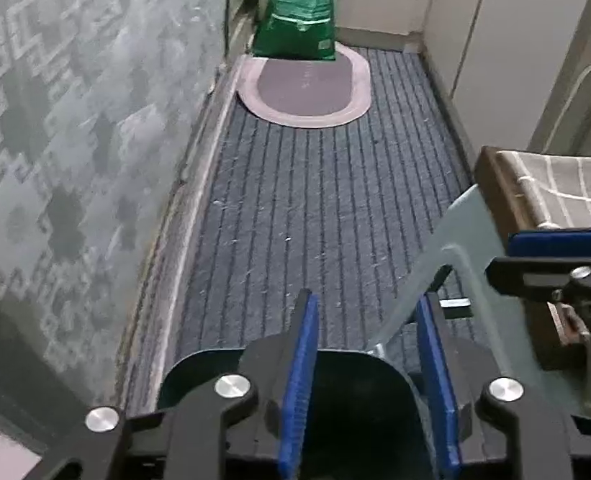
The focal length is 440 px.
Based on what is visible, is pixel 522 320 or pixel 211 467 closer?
pixel 211 467

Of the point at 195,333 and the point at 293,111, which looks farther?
the point at 293,111

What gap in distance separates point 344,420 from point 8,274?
1.232 feet

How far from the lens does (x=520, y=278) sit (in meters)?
0.165

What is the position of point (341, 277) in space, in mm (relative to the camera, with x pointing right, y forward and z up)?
(82, 791, -67)

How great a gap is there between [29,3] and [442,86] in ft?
3.855

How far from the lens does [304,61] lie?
133.2 centimetres

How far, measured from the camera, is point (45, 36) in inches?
10.72

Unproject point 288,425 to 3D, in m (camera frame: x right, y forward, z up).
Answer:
(-0.002, 0.078, -0.035)

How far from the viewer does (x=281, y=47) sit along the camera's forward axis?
1.306 m

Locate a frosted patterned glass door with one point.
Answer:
(46, 2)

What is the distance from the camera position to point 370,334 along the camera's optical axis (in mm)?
716

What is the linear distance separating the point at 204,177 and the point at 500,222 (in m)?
0.684

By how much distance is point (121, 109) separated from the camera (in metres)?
0.457

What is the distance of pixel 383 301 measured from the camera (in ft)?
2.499

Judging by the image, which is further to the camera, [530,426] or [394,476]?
[394,476]

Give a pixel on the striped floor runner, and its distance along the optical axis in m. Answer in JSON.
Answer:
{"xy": [313, 205], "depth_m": 0.910}

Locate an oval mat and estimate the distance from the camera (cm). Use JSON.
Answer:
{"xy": [305, 90], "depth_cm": 121.7}

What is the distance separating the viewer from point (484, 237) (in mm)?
310

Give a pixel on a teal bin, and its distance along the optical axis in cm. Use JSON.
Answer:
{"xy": [190, 374], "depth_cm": 37.8}

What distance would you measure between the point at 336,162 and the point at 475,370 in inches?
37.25
